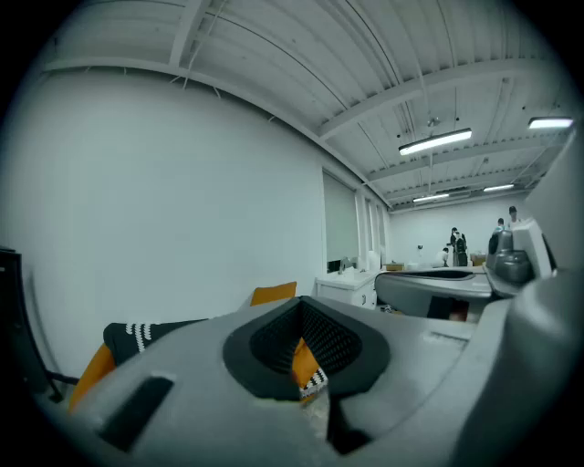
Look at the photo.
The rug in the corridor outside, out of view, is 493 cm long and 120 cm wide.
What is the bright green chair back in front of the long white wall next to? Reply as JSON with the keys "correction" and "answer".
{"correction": "The chair back is orange, not green.", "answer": "It is near the white cabinet by the wall."}
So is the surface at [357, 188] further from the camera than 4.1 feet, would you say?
Yes.
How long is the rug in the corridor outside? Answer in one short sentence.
The rug is 493 cm long.
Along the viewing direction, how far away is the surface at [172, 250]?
Looks like 2.5 feet.
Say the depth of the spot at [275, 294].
It's about 3.5 feet away.
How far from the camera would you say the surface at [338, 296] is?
I'd estimate 4.7 feet.
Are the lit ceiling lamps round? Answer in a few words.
No, long and straight.
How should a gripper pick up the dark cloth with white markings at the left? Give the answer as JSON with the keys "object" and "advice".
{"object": "dark cloth with white markings", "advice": "Pinch a loose fold gently and lift slowly so it doesn't snag on what it is draped over."}
